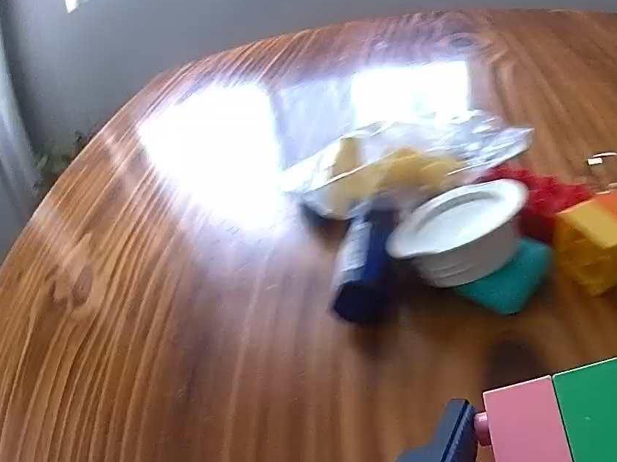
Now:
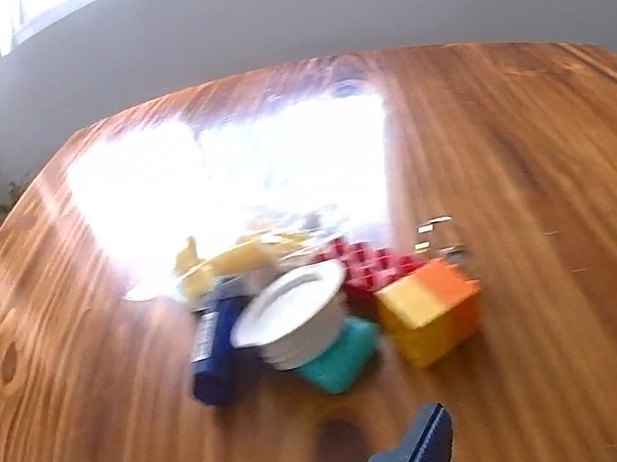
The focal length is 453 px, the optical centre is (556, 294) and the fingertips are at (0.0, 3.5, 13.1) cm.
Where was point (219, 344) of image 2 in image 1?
[374, 254]
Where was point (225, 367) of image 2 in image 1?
[380, 279]
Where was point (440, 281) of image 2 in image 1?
out of view
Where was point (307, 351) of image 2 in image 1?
[477, 267]
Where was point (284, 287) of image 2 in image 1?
[449, 203]
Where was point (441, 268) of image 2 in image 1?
out of view
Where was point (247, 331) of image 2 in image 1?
[408, 242]
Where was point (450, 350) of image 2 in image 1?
out of view
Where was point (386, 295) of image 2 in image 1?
[570, 216]
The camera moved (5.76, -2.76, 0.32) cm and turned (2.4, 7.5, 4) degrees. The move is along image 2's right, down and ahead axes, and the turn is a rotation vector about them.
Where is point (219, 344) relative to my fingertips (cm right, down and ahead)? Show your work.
In image 1: (374, 254)
Lens distortion: too large to triangulate
Depth by eye ≈ 17.4 cm
Right of the camera ≈ -16.3 cm
Down from the camera ≈ 2.4 cm
Offset = (right, down, depth) − fingertips = (-16.3, 2.4, 17.4) − (0.0, 3.5, 13.1) = (-16.3, -1.1, 4.3) cm
Between the fingers? no
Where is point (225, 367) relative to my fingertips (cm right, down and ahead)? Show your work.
In image 1: (380, 279)
Lens distortion: too large to triangulate
Depth by eye ≈ 17.1 cm
Right of the camera ≈ -15.7 cm
Down from the camera ≈ 3.5 cm
Offset = (right, down, depth) − fingertips = (-15.7, 3.5, 17.1) − (0.0, 3.5, 13.1) = (-15.7, 0.0, 4.0) cm
Between the fingers? no
